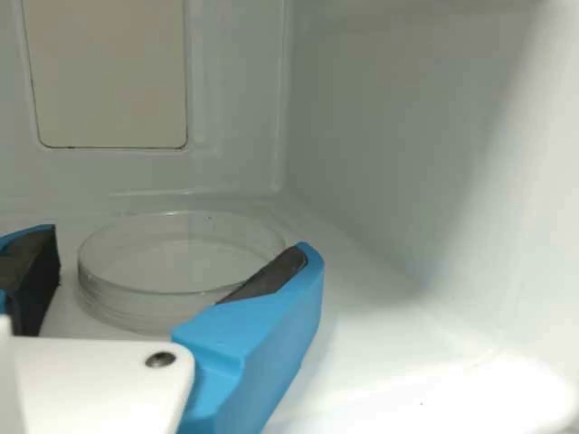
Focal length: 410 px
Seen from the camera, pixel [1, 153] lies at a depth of 9.7 inches.
